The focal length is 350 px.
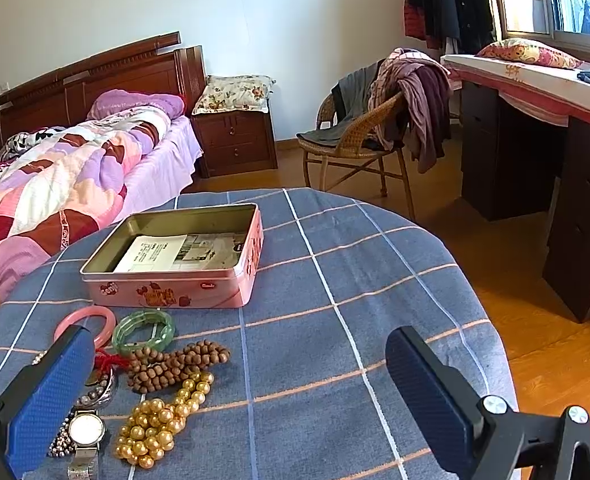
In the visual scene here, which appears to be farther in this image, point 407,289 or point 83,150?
point 83,150

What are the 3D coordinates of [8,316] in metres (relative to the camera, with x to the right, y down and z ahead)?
(-0.358, 0.104, 0.326)

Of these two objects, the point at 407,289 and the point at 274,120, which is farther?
the point at 274,120

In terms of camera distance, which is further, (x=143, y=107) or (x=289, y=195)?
(x=143, y=107)

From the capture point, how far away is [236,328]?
1.058ft

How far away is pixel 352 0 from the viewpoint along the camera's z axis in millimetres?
2109

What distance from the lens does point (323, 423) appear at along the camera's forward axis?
0.224m

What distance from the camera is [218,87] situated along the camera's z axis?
6.946ft

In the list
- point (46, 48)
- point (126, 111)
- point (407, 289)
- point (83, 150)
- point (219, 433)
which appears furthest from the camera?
point (46, 48)

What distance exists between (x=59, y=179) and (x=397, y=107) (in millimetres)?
1169

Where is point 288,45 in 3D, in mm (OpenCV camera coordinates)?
(-5, -1391, 2242)

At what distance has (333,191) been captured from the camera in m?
1.890

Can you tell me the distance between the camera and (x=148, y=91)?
2.079 m

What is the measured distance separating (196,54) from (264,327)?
2.292 m

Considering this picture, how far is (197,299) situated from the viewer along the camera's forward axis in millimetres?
344

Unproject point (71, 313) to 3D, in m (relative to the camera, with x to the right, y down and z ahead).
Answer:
(-0.262, 0.091, 0.346)

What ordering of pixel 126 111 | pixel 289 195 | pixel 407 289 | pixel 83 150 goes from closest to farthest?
pixel 407 289 → pixel 289 195 → pixel 83 150 → pixel 126 111

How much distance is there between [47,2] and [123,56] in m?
0.969

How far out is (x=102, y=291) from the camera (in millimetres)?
348

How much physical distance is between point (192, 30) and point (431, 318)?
2.539 meters

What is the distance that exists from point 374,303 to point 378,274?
0.149 feet

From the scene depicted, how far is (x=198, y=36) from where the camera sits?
2.134 metres

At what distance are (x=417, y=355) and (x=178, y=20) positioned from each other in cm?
267.4
